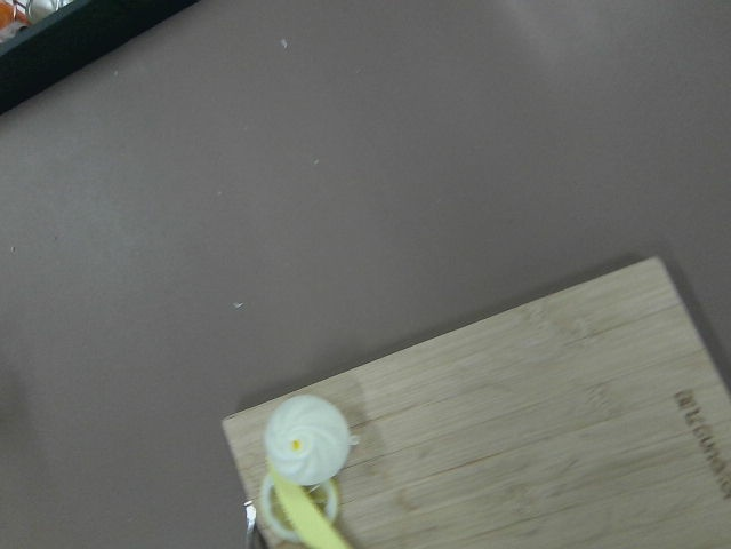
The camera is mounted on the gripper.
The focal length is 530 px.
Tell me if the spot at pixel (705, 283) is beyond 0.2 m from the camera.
Yes
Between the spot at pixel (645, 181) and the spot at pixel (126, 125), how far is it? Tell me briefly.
approx 0.422 m
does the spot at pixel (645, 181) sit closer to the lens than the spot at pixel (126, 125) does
Yes
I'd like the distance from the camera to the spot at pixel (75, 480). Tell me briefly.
About 0.450 m.
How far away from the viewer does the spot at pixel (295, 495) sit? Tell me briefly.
Looks like 0.375 m.
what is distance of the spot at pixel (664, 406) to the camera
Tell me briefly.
It's 0.334 m away.
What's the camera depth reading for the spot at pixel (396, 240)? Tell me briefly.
The depth is 0.399 m.
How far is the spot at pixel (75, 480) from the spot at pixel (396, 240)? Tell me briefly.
Just about 0.340 m.
